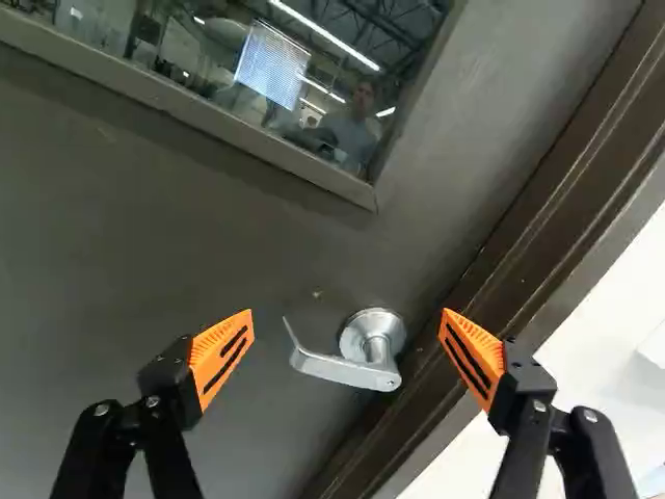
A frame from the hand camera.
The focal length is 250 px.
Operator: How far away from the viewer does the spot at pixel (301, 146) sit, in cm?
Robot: 22.7 centimeters
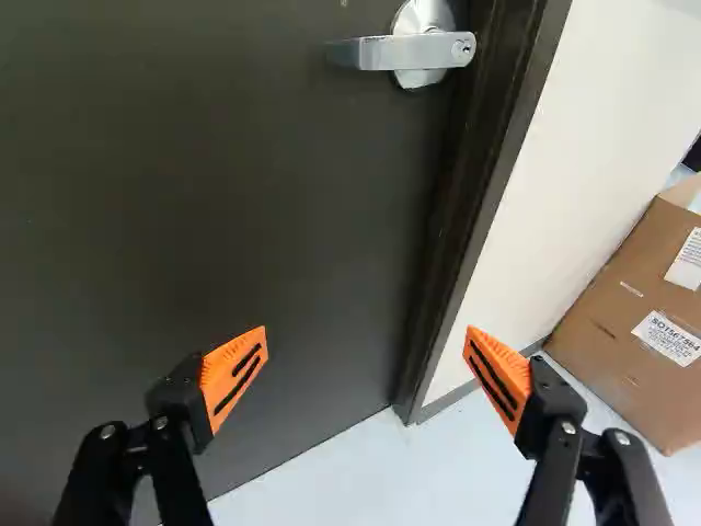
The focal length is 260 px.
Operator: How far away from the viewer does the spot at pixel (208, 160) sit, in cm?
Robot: 26.7 centimeters
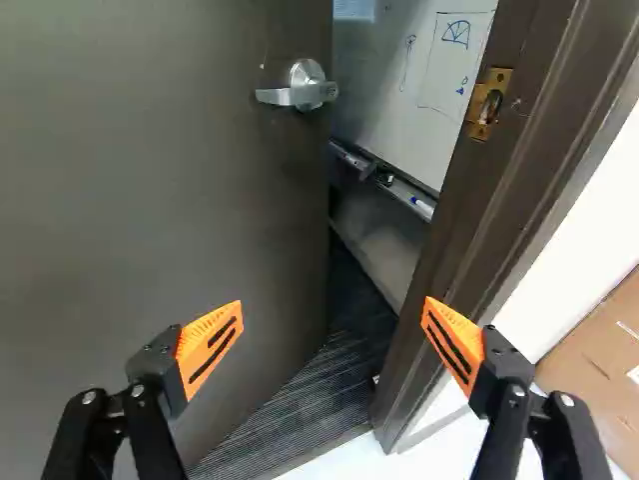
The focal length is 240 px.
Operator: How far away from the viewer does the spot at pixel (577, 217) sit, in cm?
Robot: 28.9 centimeters
